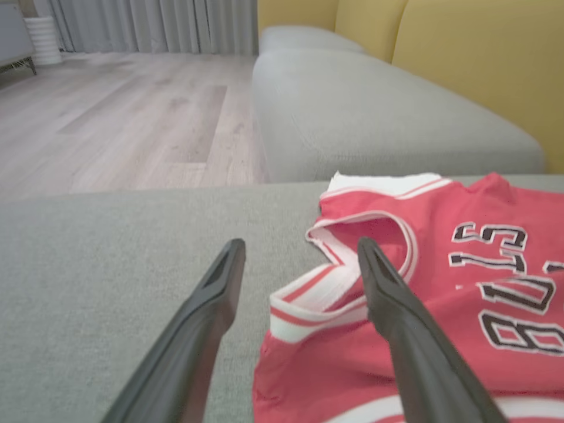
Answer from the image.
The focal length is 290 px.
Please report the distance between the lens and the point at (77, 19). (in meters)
Approx. 2.889m.
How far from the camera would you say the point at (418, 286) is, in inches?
Approx. 7.8in.
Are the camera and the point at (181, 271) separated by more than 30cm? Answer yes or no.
No.
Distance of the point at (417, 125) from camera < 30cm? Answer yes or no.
No.
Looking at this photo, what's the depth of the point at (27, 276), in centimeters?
Approx. 22.7cm.
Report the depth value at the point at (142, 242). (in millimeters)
Approx. 254mm.
